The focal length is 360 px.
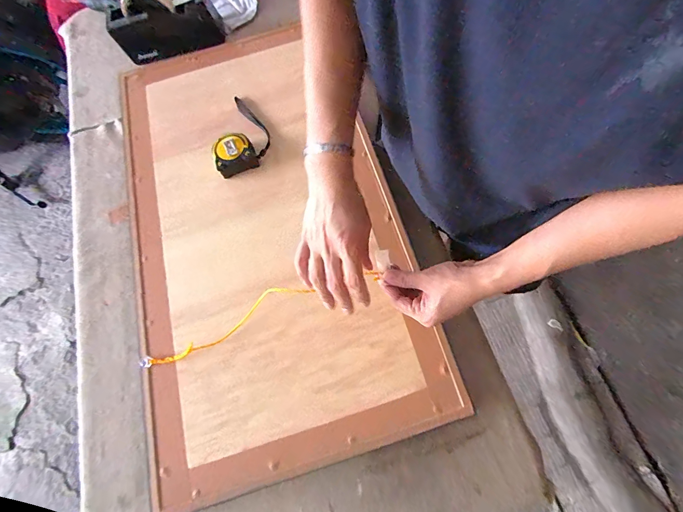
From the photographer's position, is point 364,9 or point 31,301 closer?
point 364,9

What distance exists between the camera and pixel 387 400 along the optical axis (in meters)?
0.494

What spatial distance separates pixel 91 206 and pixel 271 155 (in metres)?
0.338

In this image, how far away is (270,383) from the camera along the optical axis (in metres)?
0.519

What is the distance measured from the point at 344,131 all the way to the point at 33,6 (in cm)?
159.2

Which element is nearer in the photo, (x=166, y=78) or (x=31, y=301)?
(x=166, y=78)

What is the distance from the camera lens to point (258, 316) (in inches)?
21.61

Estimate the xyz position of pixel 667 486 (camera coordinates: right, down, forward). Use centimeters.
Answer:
(99.2, 69.9, 106.8)

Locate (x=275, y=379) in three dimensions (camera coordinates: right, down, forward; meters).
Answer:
(-0.090, 0.171, 0.518)

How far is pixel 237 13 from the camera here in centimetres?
78.6

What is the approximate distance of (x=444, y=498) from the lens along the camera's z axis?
47.9 cm

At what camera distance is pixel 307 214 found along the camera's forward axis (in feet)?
1.415

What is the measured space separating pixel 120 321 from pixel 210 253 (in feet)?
0.588

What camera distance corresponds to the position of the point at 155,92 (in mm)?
715

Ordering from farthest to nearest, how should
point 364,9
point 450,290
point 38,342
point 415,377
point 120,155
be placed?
1. point 38,342
2. point 120,155
3. point 415,377
4. point 450,290
5. point 364,9

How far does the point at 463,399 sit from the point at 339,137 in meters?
0.373

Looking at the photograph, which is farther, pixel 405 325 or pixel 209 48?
pixel 209 48

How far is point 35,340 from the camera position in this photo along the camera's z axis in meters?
1.433

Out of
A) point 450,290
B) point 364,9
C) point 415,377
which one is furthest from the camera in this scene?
point 415,377

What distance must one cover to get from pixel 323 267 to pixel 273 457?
27.1 cm

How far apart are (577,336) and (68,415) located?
70.49 inches

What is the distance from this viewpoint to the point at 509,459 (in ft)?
1.563

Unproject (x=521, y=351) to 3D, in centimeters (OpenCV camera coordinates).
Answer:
(62.5, 32.5, 121.7)
